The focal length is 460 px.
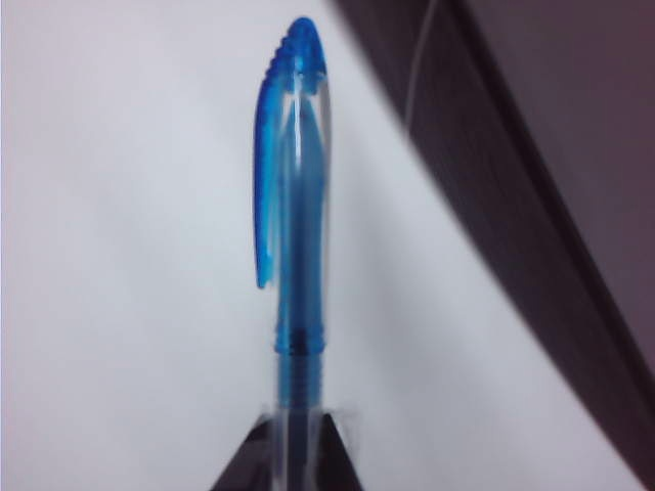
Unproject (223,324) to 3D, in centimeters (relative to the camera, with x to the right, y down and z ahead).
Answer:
(-4.5, 3.3, 19.3)

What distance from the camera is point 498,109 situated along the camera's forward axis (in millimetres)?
194

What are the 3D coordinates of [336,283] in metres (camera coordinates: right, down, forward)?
(0.001, 0.016, 0.191)

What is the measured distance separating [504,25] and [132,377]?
0.21 m

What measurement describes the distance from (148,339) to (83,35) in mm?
126

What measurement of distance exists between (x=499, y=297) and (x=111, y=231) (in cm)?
16.2

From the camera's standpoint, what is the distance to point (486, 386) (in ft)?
0.63

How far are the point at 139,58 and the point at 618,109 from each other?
198 millimetres

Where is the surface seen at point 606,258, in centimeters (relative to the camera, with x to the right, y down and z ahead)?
(11.4, 0.6, 19.5)

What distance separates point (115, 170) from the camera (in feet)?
0.62

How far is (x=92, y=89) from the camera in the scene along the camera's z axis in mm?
189

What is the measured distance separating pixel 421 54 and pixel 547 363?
0.450 ft

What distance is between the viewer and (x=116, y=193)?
191 mm

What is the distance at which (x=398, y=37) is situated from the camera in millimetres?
192

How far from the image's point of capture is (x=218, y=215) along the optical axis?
0.626ft

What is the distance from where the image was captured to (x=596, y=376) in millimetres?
195

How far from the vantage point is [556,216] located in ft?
0.64

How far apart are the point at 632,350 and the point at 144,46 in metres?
0.24
